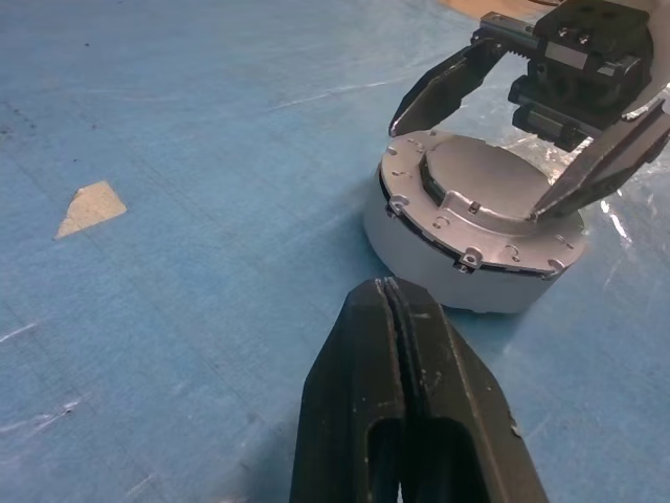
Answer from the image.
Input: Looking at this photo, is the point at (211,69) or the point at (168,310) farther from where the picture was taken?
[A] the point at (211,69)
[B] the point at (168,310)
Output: A
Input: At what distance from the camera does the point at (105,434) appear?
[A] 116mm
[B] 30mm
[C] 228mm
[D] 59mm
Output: A
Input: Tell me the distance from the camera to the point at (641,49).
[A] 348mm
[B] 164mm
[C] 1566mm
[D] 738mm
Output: B
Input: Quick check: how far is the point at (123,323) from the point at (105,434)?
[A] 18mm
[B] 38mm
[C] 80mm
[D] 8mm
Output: B
